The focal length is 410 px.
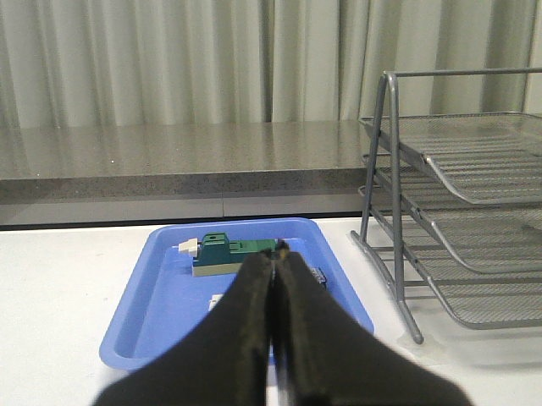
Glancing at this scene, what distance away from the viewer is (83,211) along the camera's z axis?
2.460 feet

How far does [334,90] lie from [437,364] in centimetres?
99.2

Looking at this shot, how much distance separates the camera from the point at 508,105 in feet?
4.269

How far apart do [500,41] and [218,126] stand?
880mm

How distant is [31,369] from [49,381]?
0.030 meters

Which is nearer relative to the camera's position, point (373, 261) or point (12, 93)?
point (373, 261)

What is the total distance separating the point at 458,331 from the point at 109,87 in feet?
3.750

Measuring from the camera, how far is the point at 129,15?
1.209 metres

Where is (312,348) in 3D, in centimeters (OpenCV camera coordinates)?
(0.7, 2.8, 7.0)

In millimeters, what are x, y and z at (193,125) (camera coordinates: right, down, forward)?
(-240, -180, 1272)

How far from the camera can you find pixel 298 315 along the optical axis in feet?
0.272

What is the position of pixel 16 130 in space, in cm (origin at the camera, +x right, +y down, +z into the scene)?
(-76.3, -16.0, 125.2)

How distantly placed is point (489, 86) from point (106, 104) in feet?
3.880

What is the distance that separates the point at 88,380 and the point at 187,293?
155mm

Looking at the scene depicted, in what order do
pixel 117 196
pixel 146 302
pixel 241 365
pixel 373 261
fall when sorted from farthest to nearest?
1. pixel 117 196
2. pixel 373 261
3. pixel 146 302
4. pixel 241 365

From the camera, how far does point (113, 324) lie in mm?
425

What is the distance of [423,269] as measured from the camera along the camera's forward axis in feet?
1.415

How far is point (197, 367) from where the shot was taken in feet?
0.217

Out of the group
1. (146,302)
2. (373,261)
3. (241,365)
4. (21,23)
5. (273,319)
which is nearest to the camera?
(241,365)

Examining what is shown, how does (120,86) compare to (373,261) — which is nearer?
(373,261)

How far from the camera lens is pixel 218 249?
559 mm

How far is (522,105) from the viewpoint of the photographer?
1.301 meters

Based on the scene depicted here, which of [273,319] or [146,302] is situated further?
[146,302]
